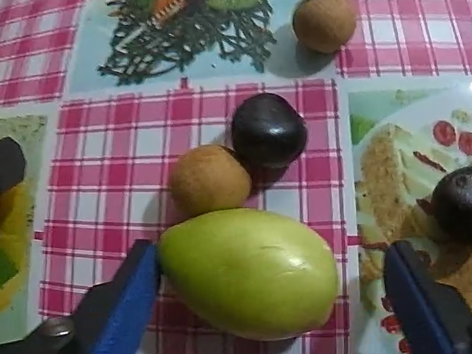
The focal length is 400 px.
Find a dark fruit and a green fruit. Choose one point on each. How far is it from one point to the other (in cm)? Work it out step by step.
Dark fruit: pixel (468, 199), depth ≈ 11.4 cm
Green fruit: pixel (254, 273), depth ≈ 9.9 cm
Difference in the image plane ≈ 6.8 cm
Depth difference = 11.4 - 9.9 = 1.5 cm
Distance = sqrt(difference in the image plane^2 + depth difference^2) = sqrt(6.8^2 + 1.5^2) = 7.0 cm
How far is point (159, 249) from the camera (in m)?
0.112
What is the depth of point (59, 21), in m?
0.180
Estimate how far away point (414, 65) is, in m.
0.150
